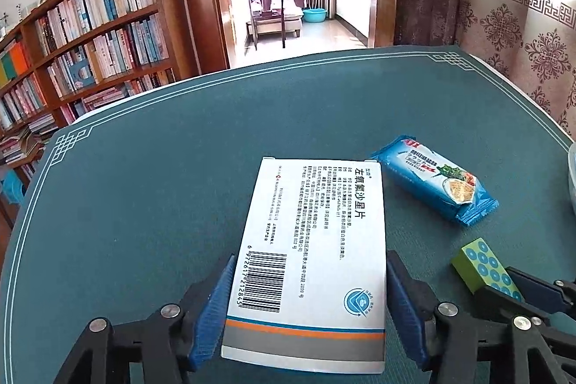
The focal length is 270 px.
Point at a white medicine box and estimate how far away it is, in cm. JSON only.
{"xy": [316, 246], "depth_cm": 11.3}
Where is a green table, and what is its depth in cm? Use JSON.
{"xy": [156, 184], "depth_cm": 22.1}
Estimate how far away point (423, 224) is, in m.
0.191
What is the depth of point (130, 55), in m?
0.869
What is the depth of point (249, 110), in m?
0.290
